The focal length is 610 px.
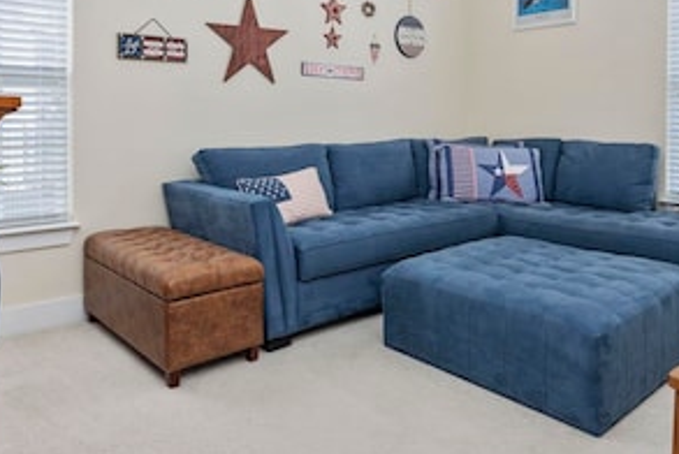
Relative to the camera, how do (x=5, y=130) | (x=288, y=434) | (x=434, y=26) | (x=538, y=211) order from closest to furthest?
(x=288, y=434) < (x=5, y=130) < (x=538, y=211) < (x=434, y=26)

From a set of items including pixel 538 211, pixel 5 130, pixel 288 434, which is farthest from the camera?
pixel 538 211

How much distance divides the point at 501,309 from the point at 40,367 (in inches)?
77.4

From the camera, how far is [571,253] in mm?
2994

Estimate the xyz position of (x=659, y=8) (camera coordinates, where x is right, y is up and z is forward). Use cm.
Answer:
(213, 147, 387)

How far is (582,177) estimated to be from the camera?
4.10 m

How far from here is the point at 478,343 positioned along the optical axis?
252 centimetres

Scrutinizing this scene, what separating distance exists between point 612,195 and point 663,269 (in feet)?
4.40

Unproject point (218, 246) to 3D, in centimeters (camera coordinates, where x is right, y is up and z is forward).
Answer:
(-59, -7, 302)

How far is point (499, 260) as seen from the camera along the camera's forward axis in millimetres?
2897

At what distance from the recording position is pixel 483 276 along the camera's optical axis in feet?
8.72

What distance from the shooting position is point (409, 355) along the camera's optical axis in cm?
287

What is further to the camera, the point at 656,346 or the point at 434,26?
the point at 434,26

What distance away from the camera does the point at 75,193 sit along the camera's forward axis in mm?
3181

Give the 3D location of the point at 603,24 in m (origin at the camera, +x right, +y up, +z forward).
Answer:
(1.89, 1.47, 4.17)

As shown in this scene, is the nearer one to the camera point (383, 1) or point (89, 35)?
point (89, 35)

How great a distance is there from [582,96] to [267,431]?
11.1 ft

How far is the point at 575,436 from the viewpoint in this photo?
88.0 inches

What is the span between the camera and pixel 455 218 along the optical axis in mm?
3740

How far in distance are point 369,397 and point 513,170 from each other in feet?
7.53

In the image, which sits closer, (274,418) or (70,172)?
(274,418)

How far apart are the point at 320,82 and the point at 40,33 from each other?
1825 millimetres

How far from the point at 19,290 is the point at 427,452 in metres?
2.14
